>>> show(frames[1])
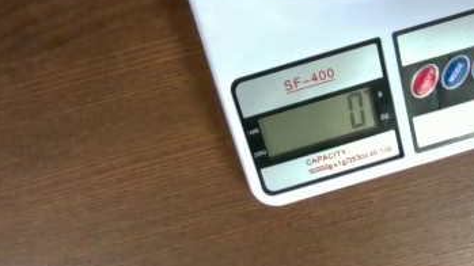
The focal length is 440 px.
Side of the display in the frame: right.
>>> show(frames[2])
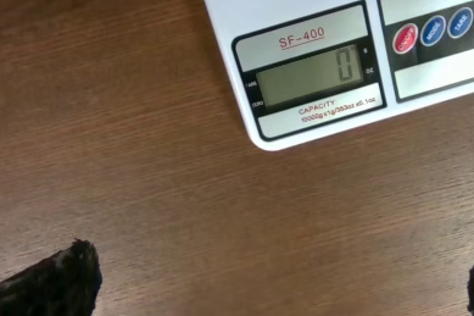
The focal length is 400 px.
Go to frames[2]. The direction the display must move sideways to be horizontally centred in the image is left.
